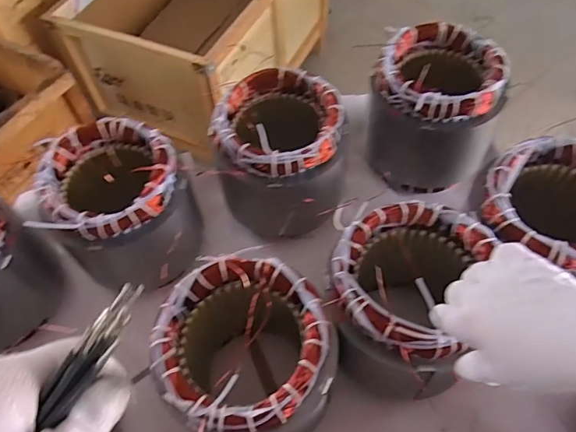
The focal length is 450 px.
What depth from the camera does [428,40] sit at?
576 mm

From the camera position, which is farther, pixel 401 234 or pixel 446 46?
pixel 446 46

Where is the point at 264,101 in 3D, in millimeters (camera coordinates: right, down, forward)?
(-28, -134, 539)

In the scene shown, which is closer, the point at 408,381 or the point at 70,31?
the point at 408,381

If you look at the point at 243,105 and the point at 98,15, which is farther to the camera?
the point at 98,15

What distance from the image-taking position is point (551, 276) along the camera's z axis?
294 mm

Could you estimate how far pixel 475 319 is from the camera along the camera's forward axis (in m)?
0.303

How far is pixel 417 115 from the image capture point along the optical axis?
19.94 inches

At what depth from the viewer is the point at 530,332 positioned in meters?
0.265

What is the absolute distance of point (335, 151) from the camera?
487mm

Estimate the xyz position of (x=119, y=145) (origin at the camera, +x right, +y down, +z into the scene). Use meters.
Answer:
(-0.191, -0.080, 0.514)

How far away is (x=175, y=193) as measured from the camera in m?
0.470

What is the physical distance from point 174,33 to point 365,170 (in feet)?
5.620

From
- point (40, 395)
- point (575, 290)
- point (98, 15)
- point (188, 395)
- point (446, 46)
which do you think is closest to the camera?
point (40, 395)

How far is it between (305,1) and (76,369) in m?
2.032

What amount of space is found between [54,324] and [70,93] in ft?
2.849

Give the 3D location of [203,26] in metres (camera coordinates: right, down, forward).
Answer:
(-0.383, -0.858, 2.087)

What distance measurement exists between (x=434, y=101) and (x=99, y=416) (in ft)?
1.420

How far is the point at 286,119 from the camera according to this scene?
54.0 cm

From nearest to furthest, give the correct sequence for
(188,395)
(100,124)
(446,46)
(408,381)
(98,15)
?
1. (188,395)
2. (408,381)
3. (100,124)
4. (446,46)
5. (98,15)

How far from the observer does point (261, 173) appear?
478 mm

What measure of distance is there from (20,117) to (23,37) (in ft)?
2.442

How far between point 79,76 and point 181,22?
2.000ft
